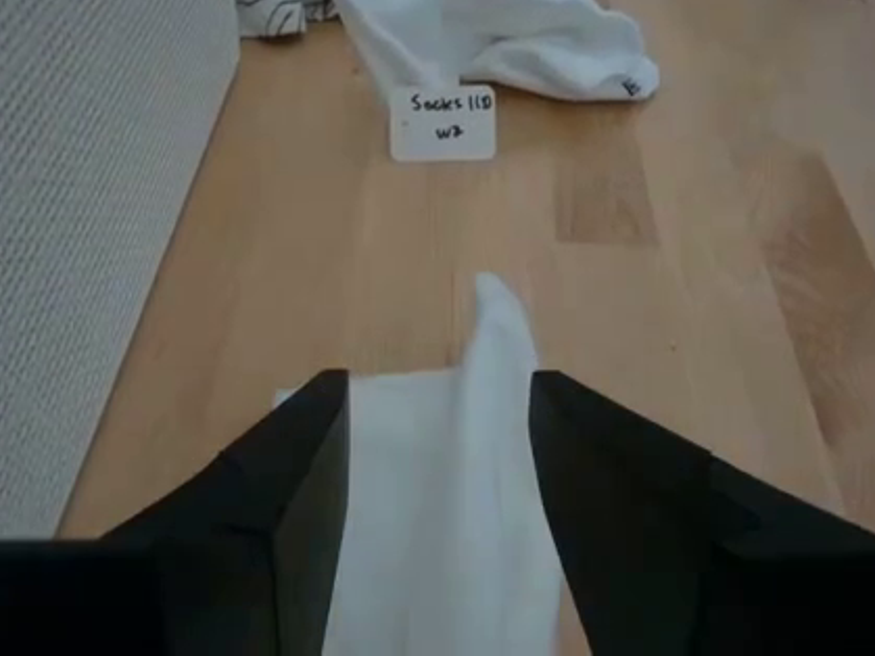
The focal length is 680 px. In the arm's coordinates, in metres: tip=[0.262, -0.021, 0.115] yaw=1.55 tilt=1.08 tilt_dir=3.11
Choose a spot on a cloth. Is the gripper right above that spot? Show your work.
Cloth: at (447, 581)
Where the gripper would land: (419, 596)
Error right in the image ≈ 0.009 m
Error up in the image ≈ 0.005 m
Image right, in the arm's axes = (cos(yaw), sin(yaw)) = (cos(1.55), sin(1.55)) = (0.021, 1.000)
Image up, in the arm's axes = (-sin(yaw), cos(yaw)) = (-1.000, 0.021)
Move = error right · image right + error up · image up = 0.009 · (0.021, 1.000) + 0.005 · (-1.000, 0.021) = (-0.005, 0.009) m
New position = tip + move = (0.262, -0.021) + (-0.005, 0.009) = (0.257, -0.012) m
Length of the move = √((-0.005)² + 0.009²) = 0.010 m
Lined up (within 0.02 m)? 0.010 < 0.02, so yes
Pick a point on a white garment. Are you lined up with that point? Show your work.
White garment: at (456, 17)
Where the gripper would land: (419, 596)
Error right in the image ≈ 0.028 m
Error up in the image ≈ 0.257 m
Image right, in the arm's axes = (cos(yaw), sin(yaw)) = (cos(1.55), sin(1.55)) = (0.021, 1.000)
Image up, in the arm's axes = (-sin(yaw), cos(yaw)) = (-1.000, 0.021)
Move = error right · image right + error up · image up = 0.028 · (0.021, 1.000) + 0.257 · (-1.000, 0.021) = (-0.256, 0.033) m
New position = tip + move = (0.262, -0.021) + (-0.256, 0.033) = (0.006, 0.012) m
Length of the move = √((-0.256)² + 0.033²) = 0.258 m
Lined up (within 0.02 m)? 0.258 ≥ 0.02, so no
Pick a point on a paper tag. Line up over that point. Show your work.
Paper tag: at (443, 120)
Where the gripper would land: (419, 596)
Error right in the image ≈ 0.021 m
Error up in the image ≈ 0.211 m
Image right, in the arm's axes = (cos(yaw), sin(yaw)) = (cos(1.55), sin(1.55)) = (0.021, 1.000)
Image up, in the arm's axes = (-sin(yaw), cos(yaw)) = (-1.000, 0.021)
Move = error right · image right + error up · image up = 0.021 · (0.021, 1.000) + 0.211 · (-1.000, 0.021) = (-0.211, 0.025) m
New position = tip + move = (0.262, -0.021) + (-0.211, 0.025) = (0.051, 0.004) m
Length of the move = √((-0.211)² + 0.025²) = 0.212 m
Lined up already (within 0.02 m)? 0.212 ≥ 0.02, so no
